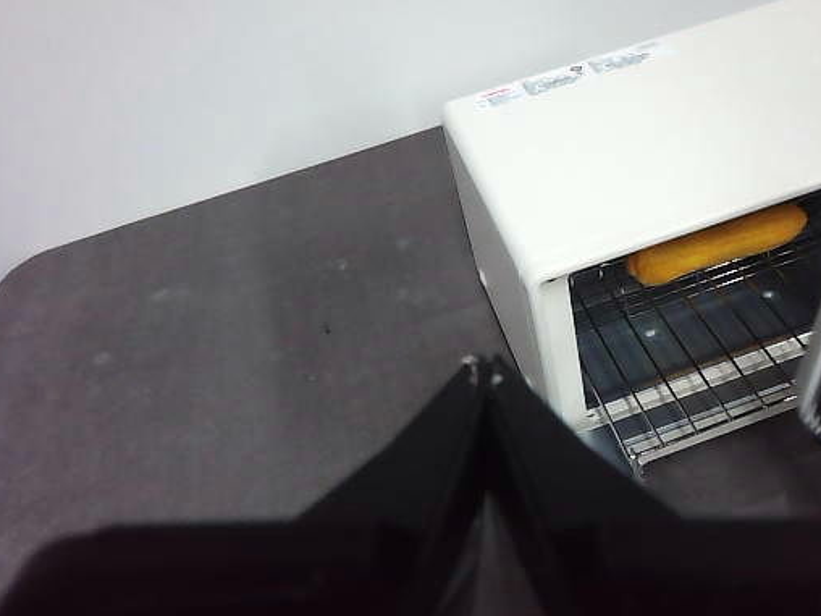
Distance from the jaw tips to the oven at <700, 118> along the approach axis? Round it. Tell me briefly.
36 cm ahead.
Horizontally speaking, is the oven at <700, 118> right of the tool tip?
Yes.
